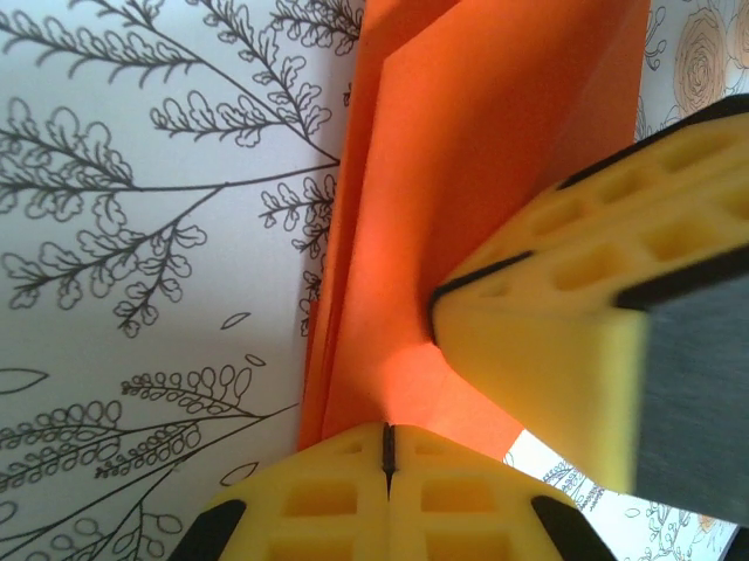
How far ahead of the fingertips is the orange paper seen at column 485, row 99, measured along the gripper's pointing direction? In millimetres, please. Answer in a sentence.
Moving straight along its axis, the tool tip reaches the level of the orange paper seen at column 485, row 99 after 23 mm.
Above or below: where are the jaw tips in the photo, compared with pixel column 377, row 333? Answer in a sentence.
The jaw tips appear below pixel column 377, row 333 in the photo.
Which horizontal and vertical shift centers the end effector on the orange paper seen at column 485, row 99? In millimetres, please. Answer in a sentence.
The horizontal and vertical correction to target the orange paper seen at column 485, row 99 is 18 mm right and 65 mm up.
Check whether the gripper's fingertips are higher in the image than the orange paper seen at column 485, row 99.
No.
